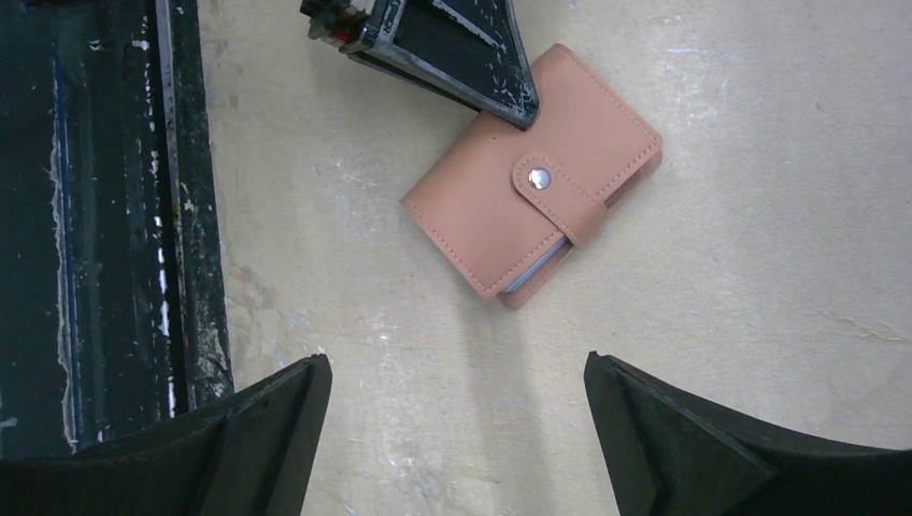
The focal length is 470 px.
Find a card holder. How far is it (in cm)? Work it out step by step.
Position in the image: (514, 198)
Endpoints: (450, 261), (617, 94)
Size in pixels = √((617 - 450)² + (261 - 94)²) = 236 px
Actual size ≈ 10.5 cm
Distance = focal length · actual size / size in pixels = 470 · 10.5 / 236 = 20.9 cm
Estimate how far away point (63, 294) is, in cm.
27.1
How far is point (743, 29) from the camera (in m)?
0.223
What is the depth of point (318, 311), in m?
0.250
